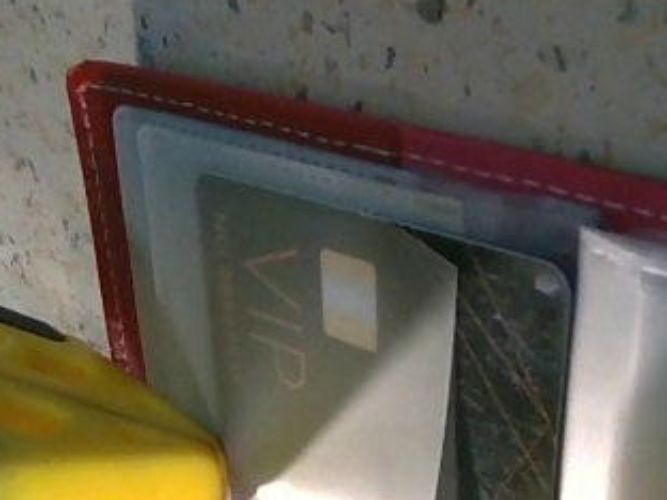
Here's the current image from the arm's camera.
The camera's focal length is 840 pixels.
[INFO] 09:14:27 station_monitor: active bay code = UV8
> Please verify whether the lens is less than 8 centimetres from the grey VIP card at 306,336.
no
> Checking: how far is the spot at pixel 97,240 from my camera right now? Reply in plain English.
13.5 centimetres from the camera.
> Any idea how far the grey VIP card at 306,336 is from the spot at pixel 97,240? Reply in plain English.
~4.6 centimetres
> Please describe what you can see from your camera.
A red holder with pale stitching and clear plastic sleeves lies on a pale speckled surface. A grey card marked VIP sits in front of a darker piece with thin golden lines, and part of a shiny whitish item shows at the right. A yellow finger comes in from the lower left, and sunlight and shadow fall across the scene.
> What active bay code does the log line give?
The active bay code is UV8.
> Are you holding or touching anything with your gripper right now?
The yellow finger overlaps the edge of the card holder in view, but I can't tell whether it is touching it, and no grip is visible.
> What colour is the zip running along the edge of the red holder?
No zip is visible along the red holder's edge, which has a line of pale stitching instead.
